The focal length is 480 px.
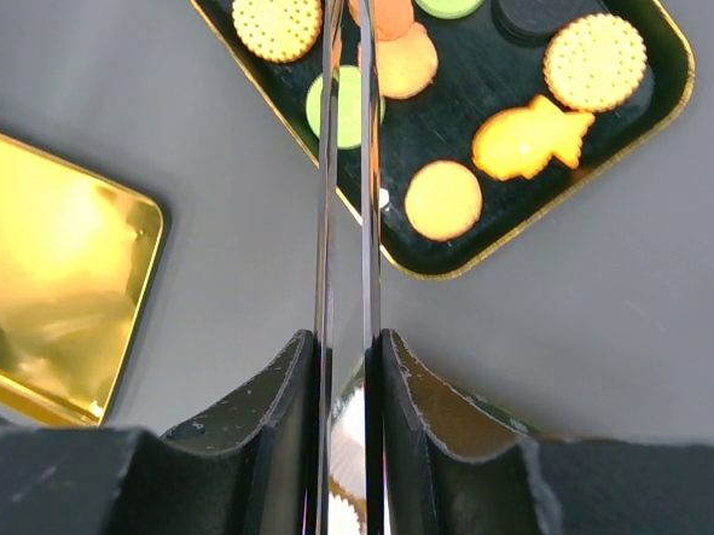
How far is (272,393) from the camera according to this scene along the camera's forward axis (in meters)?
0.093

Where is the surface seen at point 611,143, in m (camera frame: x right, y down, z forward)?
(0.137, -0.067, 0.253)

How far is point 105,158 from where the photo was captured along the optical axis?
1.002 feet

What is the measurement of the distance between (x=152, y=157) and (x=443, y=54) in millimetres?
188

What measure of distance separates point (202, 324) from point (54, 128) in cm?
16.0

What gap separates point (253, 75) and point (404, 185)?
0.343ft

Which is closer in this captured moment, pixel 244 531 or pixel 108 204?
pixel 244 531

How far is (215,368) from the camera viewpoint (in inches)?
12.30

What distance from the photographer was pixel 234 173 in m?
0.294

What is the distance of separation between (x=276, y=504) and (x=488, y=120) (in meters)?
0.248

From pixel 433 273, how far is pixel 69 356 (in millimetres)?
257

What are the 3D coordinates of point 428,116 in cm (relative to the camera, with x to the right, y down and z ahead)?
(4.0, -8.6, 26.9)

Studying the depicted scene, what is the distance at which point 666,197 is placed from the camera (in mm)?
259

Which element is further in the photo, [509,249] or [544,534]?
[509,249]

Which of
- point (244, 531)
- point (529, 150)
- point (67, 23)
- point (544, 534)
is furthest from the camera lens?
point (67, 23)

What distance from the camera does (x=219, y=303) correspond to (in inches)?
12.05

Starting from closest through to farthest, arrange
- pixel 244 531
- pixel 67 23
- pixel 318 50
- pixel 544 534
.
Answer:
1. pixel 544 534
2. pixel 244 531
3. pixel 318 50
4. pixel 67 23

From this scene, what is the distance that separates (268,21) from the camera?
0.260 m

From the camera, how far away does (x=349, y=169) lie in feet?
0.916

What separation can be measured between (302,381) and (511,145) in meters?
0.195

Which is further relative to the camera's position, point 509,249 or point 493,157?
point 509,249

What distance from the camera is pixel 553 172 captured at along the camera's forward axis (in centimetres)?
26.3

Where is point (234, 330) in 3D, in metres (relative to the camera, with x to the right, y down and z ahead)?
(-0.079, 0.041, 0.307)
